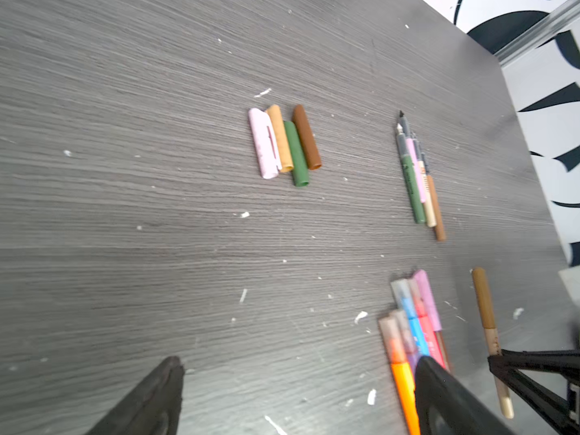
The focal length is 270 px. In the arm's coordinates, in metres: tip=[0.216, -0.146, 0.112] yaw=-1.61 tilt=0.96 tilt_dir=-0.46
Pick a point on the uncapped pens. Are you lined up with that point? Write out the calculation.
Uncapped pens: pixel (419, 183)
Where the gripper would land if it went straight down: (211, 356)
Offset right in the image ≈ 0.233 m
Offset up in the image ≈ 0.174 m
Image right, in the arm's axes = (cos(yaw), sin(yaw)) = (cos(-1.61), sin(-1.61)) = (-0.039, -0.999)
Image up, in the arm's axes = (-sin(yaw), cos(yaw)) = (0.999, -0.039)
Move = offset right * image right + offset up * image up = 0.233 * (-0.039, -0.999) + 0.174 * (0.999, -0.039) = (0.165, -0.240) m
New position = tip + move = (0.216, -0.146) + (0.165, -0.240) = (0.381, -0.386) m
Length of the move = sqrt(0.165^2 + (-0.240)^2) = 0.291 m
Lined up (within 0.02 m)? 0.291 >= 0.02, so no
